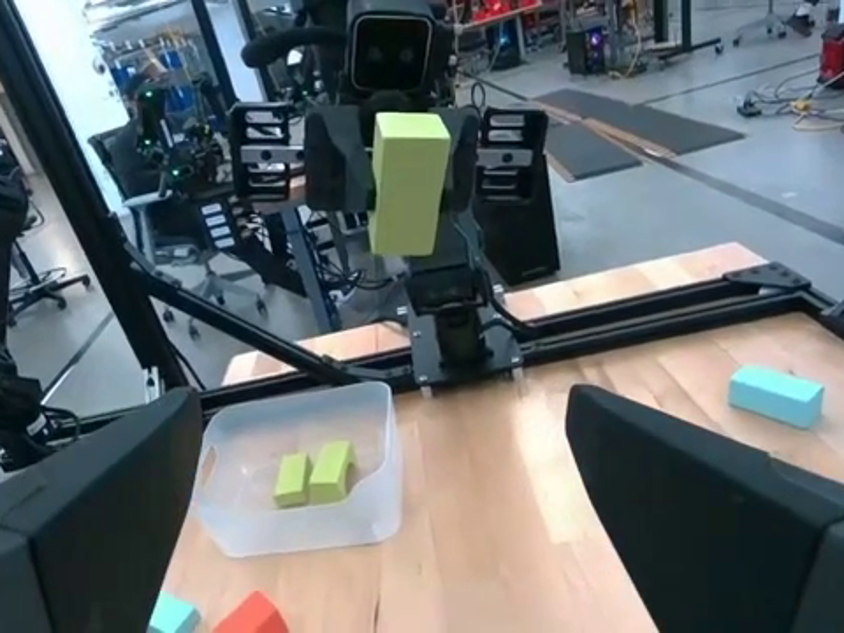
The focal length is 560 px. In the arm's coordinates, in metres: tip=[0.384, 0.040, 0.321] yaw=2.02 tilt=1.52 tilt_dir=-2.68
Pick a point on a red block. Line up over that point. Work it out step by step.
Red block: pixel (259, 605)
Going straight down, the gripper lands: below the image
Offset right in the image: about -0.161 m
Offset up in the image: about 0.212 m
Image right, in the arm's axes = (cos(yaw), sin(yaw)) = (cos(2.02), sin(2.02)) = (-0.434, 0.901)
Image up, in the arm's axes = (-sin(yaw), cos(yaw)) = (-0.901, -0.434)
Move = offset right * image right + offset up * image up = -0.161 * (-0.434, 0.901) + 0.212 * (-0.901, -0.434) = (-0.121, -0.237) m
Goal = tip + move = (0.384, 0.040) + (-0.121, -0.237) = (0.263, -0.197) m
Distance to move = sqrt((-0.121)^2 + (-0.237)^2) = 0.266 m
Lined up before moving (within 0.02 m)? 0.266 >= 0.02, so no
